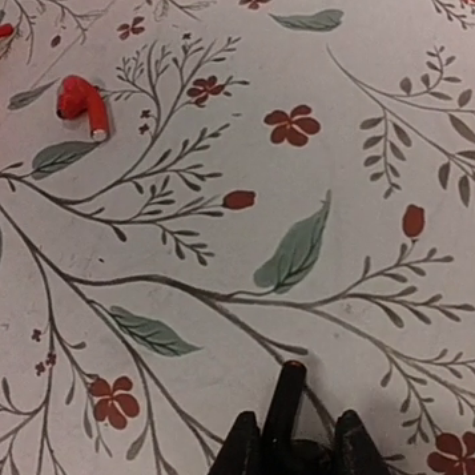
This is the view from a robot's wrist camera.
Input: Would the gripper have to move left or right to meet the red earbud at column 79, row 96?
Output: Hmm, left.
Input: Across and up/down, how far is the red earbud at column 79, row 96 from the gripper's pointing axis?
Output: Move the gripper 7.8 cm left and 5.7 cm up.
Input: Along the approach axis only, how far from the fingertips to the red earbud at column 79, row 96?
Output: Approx. 8.8 cm.
